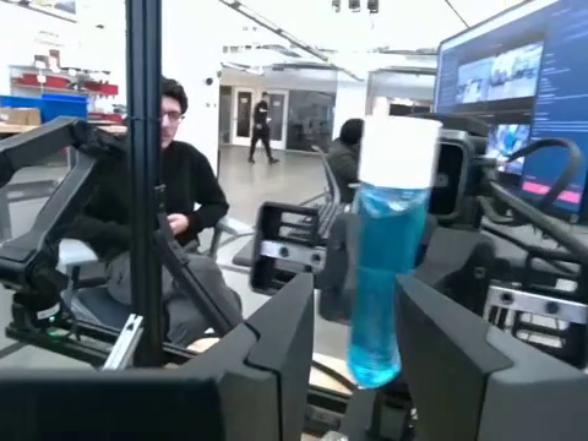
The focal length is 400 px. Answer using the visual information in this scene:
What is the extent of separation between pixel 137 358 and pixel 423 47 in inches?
196.01

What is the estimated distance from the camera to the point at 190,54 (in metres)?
3.663

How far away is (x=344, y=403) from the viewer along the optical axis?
55.1 centimetres

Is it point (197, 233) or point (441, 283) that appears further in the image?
point (197, 233)

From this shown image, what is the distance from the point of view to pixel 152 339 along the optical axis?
0.584m

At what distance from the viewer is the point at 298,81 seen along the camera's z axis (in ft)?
16.118

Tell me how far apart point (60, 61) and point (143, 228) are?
17.215ft

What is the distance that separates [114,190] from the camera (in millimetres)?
1382

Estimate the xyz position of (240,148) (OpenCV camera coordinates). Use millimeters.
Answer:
(-674, -917, 5127)

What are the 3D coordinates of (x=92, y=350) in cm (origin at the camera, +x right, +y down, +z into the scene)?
(-31.7, 20.5, 64.0)

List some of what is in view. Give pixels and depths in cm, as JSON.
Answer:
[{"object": "bottle", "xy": [390, 245], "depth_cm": 11.9}]

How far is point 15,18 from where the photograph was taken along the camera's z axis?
438.7cm

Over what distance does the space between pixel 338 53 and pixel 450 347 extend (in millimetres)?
5182

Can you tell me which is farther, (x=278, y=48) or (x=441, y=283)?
(x=278, y=48)

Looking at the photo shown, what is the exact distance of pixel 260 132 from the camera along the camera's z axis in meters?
4.909

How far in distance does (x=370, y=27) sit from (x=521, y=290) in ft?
16.784

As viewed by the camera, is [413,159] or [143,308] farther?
[143,308]

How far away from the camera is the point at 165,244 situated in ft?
1.755
